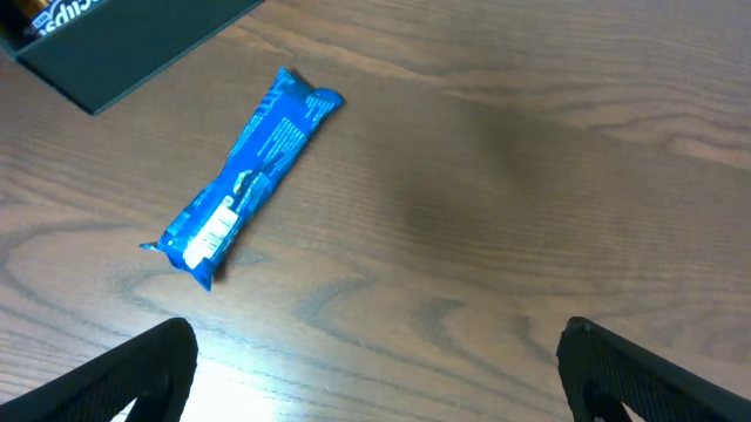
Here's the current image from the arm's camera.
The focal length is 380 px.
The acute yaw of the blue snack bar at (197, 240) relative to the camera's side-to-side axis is 57°.
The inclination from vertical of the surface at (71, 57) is 1°.
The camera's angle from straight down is 14°.
